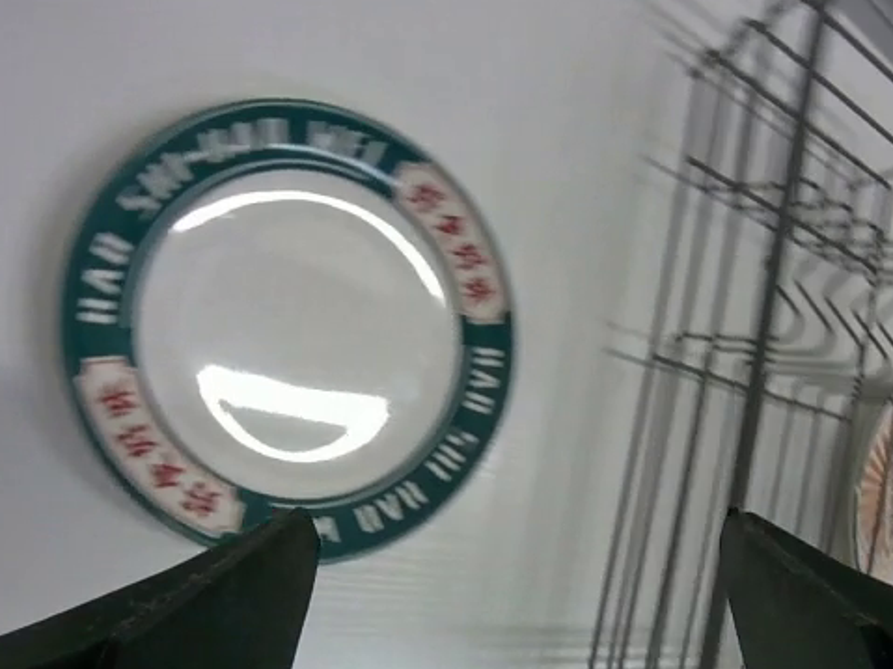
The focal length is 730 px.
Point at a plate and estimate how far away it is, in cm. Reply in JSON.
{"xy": [286, 330], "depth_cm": 29.0}
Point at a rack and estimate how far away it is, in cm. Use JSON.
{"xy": [832, 192], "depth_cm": 50.4}
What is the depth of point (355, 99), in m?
0.298
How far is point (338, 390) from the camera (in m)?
0.306
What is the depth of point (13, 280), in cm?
23.6
